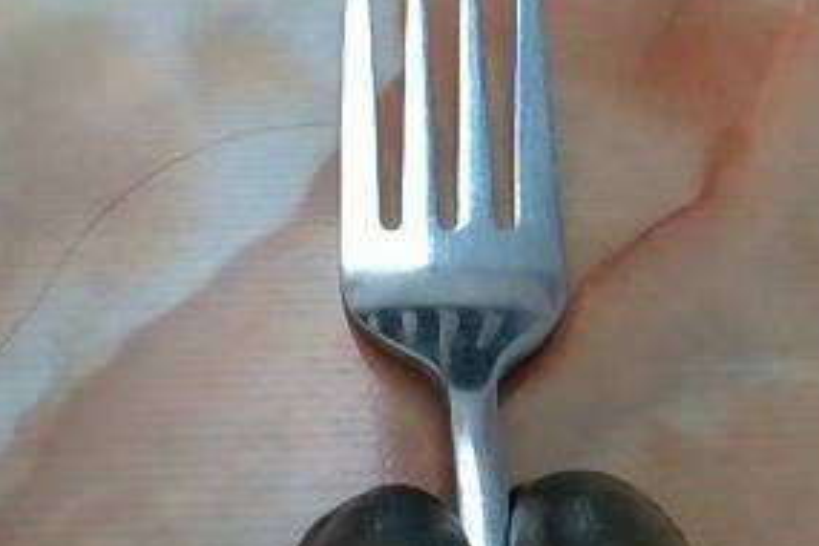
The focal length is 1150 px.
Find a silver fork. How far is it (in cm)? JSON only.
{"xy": [464, 297], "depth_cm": 12.0}
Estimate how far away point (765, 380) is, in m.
0.114
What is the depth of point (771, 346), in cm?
11.6
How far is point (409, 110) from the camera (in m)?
0.133
